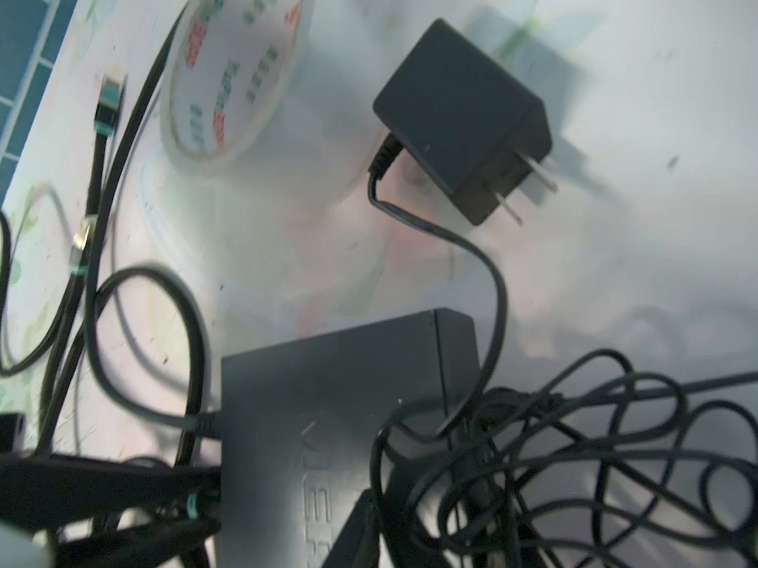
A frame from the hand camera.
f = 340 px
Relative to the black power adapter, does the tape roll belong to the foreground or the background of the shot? The background
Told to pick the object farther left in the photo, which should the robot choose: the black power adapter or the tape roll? The tape roll
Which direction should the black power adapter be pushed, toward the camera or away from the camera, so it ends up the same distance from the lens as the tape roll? Away from the camera
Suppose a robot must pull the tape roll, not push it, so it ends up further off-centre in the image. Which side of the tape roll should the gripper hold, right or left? Left
